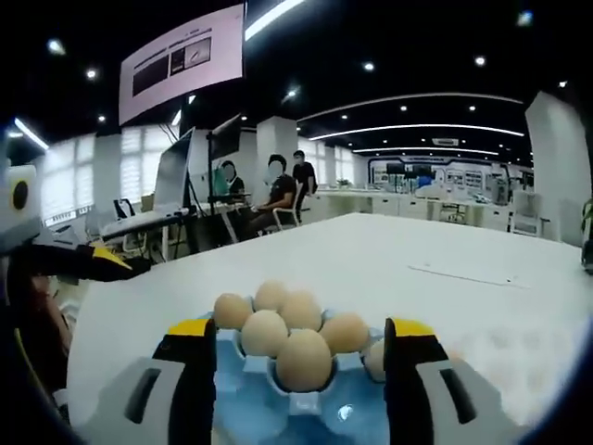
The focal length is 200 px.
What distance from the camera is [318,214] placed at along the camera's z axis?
3304mm

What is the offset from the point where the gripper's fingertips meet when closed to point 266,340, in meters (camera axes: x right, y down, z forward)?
(-0.037, 0.031, 0.006)

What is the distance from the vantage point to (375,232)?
632 mm

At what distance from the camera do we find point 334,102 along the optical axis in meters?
3.61

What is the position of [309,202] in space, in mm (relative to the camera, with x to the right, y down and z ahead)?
(160, -472, 3371)

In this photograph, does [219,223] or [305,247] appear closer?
[305,247]

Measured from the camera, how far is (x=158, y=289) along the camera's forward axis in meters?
0.28

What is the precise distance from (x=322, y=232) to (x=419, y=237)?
1.080 ft

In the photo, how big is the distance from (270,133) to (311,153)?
2.12 metres

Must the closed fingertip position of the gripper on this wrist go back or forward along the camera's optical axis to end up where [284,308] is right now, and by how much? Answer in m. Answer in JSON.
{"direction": "forward", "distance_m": 0.051}

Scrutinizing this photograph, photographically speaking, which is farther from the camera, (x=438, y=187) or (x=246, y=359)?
(x=438, y=187)

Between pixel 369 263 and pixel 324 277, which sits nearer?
pixel 324 277

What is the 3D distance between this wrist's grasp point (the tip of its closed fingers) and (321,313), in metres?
0.05

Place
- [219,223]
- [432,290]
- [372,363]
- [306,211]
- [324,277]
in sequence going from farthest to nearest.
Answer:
[306,211], [219,223], [324,277], [432,290], [372,363]

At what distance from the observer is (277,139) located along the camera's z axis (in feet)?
13.10

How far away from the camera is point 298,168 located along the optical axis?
3542 millimetres

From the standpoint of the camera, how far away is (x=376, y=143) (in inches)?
212.85

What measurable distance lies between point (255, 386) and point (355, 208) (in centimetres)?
347.5

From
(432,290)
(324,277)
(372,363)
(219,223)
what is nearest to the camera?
(372,363)

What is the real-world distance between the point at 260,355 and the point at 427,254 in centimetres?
43.9

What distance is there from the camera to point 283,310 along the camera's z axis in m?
0.18

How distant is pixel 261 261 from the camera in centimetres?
42.8

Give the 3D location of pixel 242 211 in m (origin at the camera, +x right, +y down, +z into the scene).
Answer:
(-0.664, -0.208, 2.191)

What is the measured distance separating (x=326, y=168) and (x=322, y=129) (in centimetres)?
127.1

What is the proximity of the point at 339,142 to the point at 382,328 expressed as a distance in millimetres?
6335

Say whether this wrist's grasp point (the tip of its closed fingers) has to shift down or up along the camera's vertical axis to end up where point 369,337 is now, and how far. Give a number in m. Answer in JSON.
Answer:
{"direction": "down", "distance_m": 0.029}

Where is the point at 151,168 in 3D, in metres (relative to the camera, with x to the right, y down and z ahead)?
(-3.148, -1.307, 3.123)
